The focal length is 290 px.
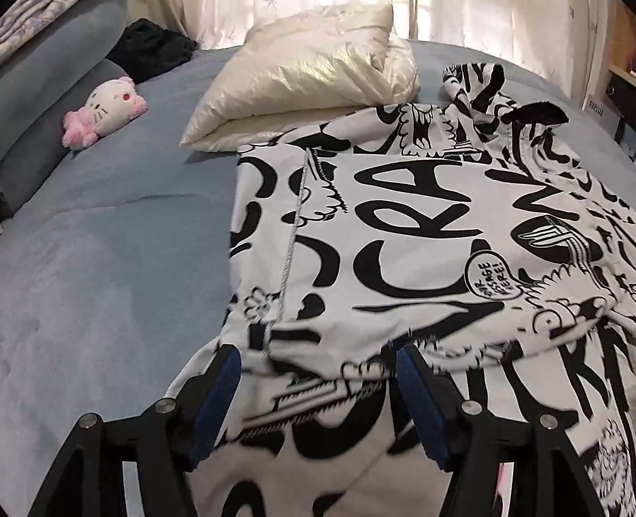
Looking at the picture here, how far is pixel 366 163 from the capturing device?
275 millimetres

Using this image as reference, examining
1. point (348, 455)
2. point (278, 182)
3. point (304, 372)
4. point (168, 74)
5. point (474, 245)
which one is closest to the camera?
point (348, 455)

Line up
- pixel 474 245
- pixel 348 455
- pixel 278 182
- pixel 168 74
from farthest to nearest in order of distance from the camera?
pixel 168 74
pixel 278 182
pixel 474 245
pixel 348 455

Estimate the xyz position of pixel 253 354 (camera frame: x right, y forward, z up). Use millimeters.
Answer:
(-36, 149, -53)

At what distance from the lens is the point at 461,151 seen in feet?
1.01

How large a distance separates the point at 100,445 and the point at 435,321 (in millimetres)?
174

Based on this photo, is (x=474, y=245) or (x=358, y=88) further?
(x=358, y=88)

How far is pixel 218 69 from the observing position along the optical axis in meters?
0.67

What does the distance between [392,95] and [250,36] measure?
34.8 cm

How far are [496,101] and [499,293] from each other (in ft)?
1.49

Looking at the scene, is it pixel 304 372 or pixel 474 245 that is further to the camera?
pixel 474 245

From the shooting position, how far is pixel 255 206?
0.24 meters

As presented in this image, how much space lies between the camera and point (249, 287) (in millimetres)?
184

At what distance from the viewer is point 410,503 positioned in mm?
99

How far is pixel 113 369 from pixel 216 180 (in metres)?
0.23

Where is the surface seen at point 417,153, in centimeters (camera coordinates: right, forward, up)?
(11.2, 29.5, 12.0)

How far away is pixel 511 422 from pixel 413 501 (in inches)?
3.28

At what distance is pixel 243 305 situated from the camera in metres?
0.18

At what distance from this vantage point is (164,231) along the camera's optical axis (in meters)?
0.26

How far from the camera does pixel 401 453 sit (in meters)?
0.12

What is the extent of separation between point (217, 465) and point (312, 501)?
57 mm

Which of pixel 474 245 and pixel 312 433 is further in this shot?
pixel 474 245

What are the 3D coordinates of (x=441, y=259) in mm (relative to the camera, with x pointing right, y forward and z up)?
(96, 208, 0)
